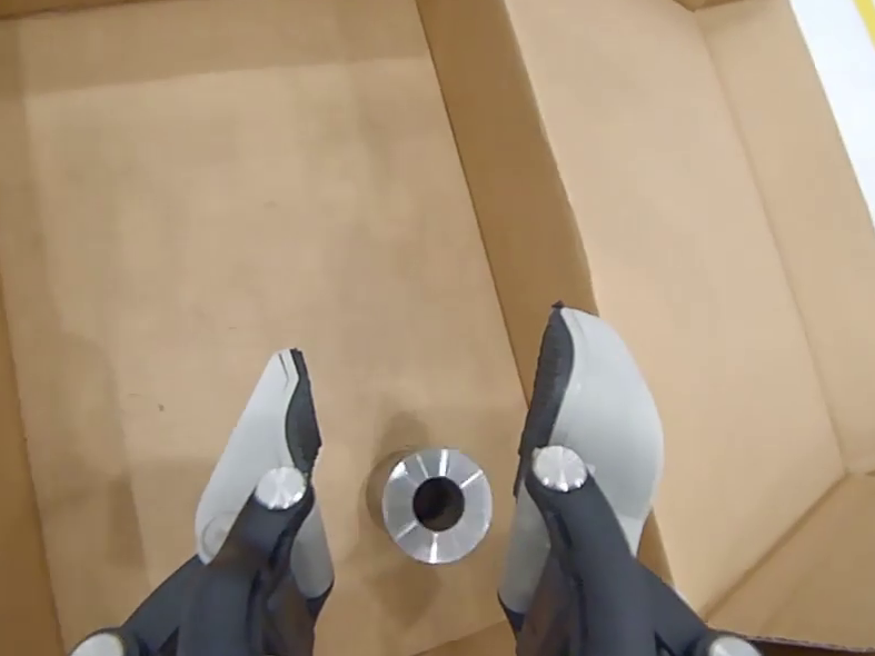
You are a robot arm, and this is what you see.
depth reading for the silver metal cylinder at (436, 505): 18.5 cm.
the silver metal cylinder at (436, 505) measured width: 3.8 cm.
